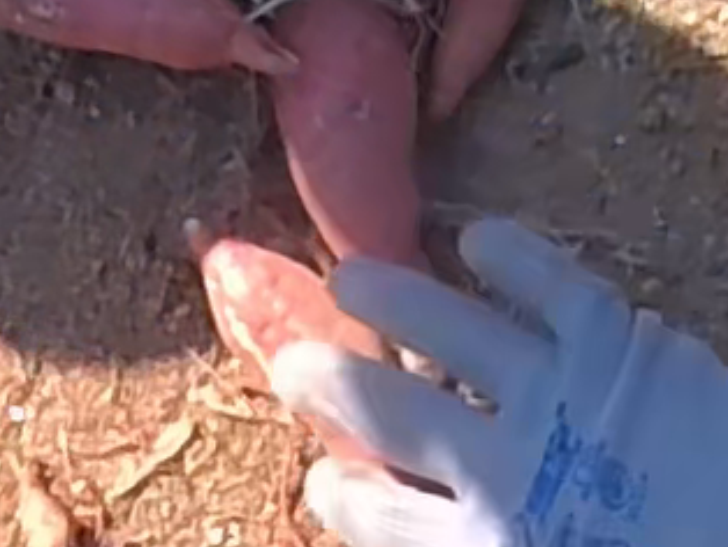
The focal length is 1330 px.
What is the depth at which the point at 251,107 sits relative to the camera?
414 mm

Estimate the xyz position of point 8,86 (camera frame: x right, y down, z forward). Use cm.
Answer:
(-11.0, -5.8, 41.9)

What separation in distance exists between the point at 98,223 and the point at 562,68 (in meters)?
0.154

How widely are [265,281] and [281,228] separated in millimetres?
28

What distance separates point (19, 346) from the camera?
1.419 feet

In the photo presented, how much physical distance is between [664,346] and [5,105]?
218 mm

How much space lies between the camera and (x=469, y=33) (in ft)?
1.284

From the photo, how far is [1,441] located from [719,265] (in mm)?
233

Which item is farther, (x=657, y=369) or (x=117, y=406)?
(x=117, y=406)

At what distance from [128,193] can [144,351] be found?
5.0cm

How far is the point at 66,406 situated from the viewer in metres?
0.433

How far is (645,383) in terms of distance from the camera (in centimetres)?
31.7

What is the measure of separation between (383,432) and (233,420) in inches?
4.36

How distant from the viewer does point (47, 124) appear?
1.373 ft

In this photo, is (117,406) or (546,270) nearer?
(546,270)

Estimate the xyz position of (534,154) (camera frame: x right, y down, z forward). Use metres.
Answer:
(0.054, -0.038, 0.417)

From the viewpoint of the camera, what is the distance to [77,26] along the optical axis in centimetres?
37.3

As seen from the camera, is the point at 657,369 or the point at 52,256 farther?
the point at 52,256

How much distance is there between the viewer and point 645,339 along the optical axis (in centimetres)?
32.4

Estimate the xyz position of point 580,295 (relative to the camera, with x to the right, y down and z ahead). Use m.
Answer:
(0.055, 0.006, 0.334)

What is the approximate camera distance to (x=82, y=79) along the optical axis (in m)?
0.417
